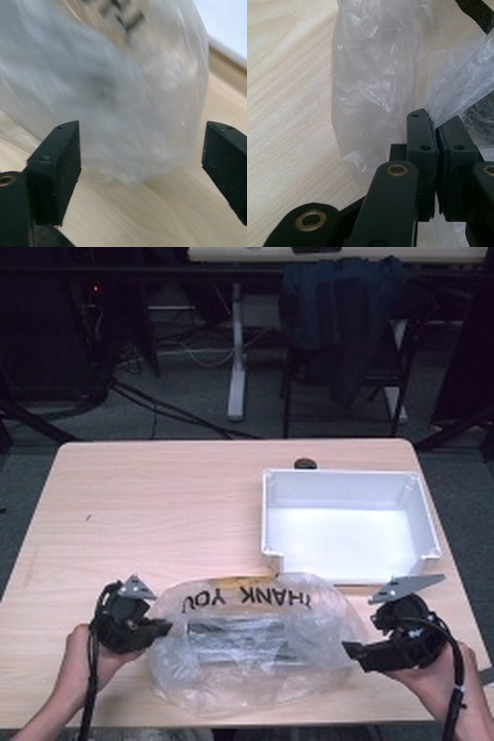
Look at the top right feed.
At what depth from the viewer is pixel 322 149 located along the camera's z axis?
0.135m

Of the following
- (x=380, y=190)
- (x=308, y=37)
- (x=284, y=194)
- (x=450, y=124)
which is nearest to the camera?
(x=380, y=190)

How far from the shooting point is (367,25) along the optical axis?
0.486ft

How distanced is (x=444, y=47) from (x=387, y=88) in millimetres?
42

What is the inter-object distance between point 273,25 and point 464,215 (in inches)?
5.58

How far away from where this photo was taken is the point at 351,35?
14.7cm

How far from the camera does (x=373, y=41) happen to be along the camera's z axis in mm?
145

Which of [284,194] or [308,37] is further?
[308,37]

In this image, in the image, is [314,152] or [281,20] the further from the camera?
[281,20]

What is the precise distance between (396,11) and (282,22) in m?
0.065

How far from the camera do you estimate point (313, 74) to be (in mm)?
147

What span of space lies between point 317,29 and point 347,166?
8.2 cm

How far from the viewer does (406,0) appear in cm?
15.1

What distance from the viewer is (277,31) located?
0.156 meters

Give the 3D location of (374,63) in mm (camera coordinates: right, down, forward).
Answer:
(2, -32, 141)

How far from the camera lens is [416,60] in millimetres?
141

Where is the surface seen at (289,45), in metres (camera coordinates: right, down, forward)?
(-0.044, -0.043, 0.153)

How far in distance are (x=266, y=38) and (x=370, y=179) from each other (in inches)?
3.87

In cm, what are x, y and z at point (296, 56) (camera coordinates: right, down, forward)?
(-3.9, -3.6, 15.1)

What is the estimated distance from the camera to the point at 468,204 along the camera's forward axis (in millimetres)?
78

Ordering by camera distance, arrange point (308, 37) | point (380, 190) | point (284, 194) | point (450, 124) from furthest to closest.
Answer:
point (308, 37) > point (284, 194) > point (450, 124) > point (380, 190)

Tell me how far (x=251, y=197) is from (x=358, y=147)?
0.055 metres

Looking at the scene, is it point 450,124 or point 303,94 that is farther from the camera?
point 303,94
